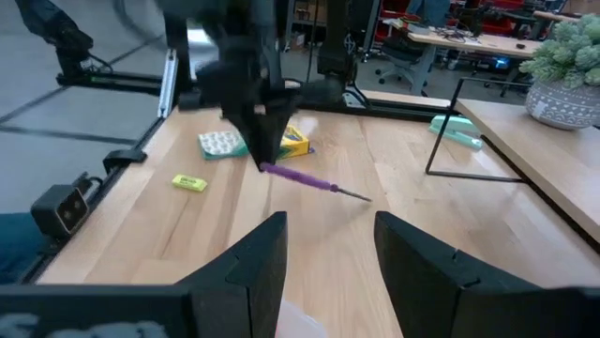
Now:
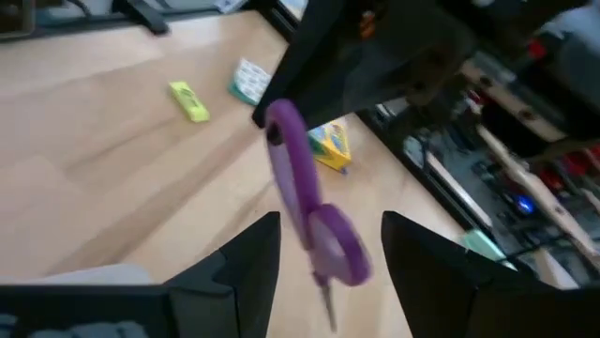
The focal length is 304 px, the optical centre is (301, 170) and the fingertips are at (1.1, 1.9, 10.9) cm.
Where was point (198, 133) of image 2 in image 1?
[208, 195]
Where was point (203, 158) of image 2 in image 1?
[221, 204]
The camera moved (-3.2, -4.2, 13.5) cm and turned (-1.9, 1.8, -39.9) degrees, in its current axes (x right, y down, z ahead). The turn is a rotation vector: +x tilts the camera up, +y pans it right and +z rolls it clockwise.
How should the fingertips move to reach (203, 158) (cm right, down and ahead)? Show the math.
In image 1: (221, 204)
Lens distortion: small
With the camera's turn undone = (221, 204) rotated by (1.9, -1.8, 39.9) degrees = (212, 132)
Parallax in y = 132 - 158 = -26 px
Pixels from centre = 132 - 170 = -38 px
Depth = (focal length * move down - pixels from centre * move ahead) / parallax = (304 * (-4.2) - (-38) * 13.5) / (-26) = (-1276.8 - (-513)) / (-26) = -763.8 / (-26) = 29.4 cm
Right of the camera = (x - centre x) * depth / focal length = (203 - 301) * 29.4 / 304 = -9.5 cm
Down from the camera = (y - centre y) * depth / focal length = (158 - 170) * 29.4 / 304 = -1.2 cm
Offset = (right, down, depth) - fingertips = (-9.5, -1.2, 29.4) - (1.1, 1.9, 10.9) = (-10.6, -3.1, 18.5) cm
Would the fingertips close on that exact spot? no
